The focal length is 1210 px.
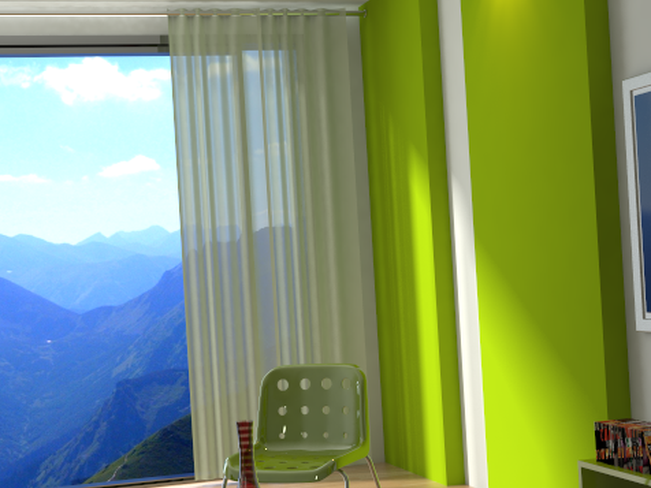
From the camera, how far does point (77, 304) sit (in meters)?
12.6

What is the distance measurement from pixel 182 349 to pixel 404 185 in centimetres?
662

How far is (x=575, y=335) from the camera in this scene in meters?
4.85

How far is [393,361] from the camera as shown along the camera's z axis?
6798mm

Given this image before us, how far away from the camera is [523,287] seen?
5.26 meters

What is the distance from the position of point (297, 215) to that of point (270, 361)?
83 cm

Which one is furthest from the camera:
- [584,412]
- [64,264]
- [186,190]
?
[64,264]

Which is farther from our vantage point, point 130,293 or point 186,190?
point 130,293

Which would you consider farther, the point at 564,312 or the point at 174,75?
the point at 174,75

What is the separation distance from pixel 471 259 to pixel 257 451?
67.9 inches

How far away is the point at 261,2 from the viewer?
675 centimetres

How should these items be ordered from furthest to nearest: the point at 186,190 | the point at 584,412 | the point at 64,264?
the point at 64,264
the point at 186,190
the point at 584,412

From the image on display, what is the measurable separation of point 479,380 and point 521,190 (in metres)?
1.17

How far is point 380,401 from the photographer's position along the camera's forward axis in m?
7.01

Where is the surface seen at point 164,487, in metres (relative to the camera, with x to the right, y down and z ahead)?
(-0.88, 1.33, 6.55)

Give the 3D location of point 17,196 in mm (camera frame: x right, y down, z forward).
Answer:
(-3191, -495, 12455)

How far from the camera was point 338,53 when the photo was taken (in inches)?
270

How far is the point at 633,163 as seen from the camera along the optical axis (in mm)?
4527

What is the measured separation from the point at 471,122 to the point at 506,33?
0.52 meters

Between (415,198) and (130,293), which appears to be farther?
(130,293)

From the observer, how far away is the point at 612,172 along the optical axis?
15.4ft

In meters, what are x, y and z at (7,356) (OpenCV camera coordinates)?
(-3.28, 1.16, 12.37)

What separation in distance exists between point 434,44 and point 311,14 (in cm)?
91
